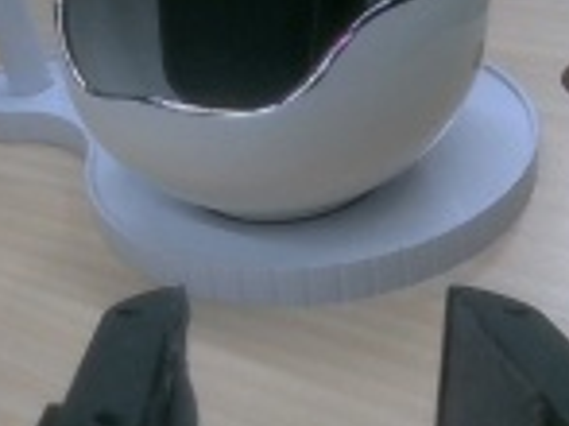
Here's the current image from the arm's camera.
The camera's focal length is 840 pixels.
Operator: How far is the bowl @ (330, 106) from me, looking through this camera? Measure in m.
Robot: 0.23 m
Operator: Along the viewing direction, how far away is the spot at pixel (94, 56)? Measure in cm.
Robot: 28 cm
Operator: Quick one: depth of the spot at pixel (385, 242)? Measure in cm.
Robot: 26 cm
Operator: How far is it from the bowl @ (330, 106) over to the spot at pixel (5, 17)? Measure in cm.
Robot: 20 cm
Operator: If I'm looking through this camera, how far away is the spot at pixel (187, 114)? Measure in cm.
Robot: 23 cm
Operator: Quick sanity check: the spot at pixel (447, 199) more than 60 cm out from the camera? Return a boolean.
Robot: false
